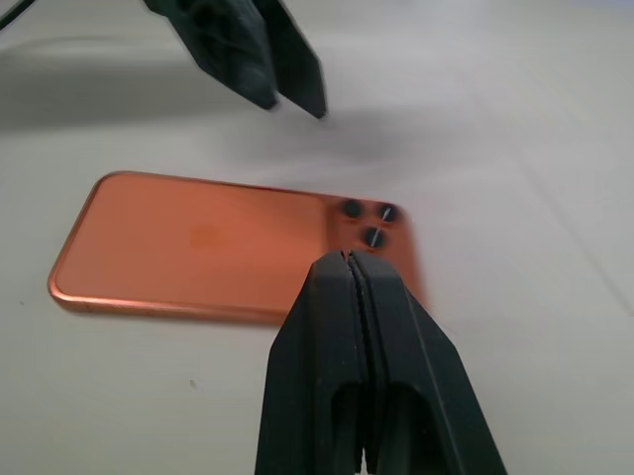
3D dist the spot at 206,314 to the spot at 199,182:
7.4 centimeters.
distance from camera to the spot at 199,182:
20.0 centimeters.
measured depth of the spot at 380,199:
22.5 centimeters.
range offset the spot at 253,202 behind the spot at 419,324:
13.1 centimeters.
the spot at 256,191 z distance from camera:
20.3 centimeters.
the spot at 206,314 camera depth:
15.8 centimeters.
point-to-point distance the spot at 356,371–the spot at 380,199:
17.5 centimeters.
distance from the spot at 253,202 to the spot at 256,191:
0.8 centimeters.
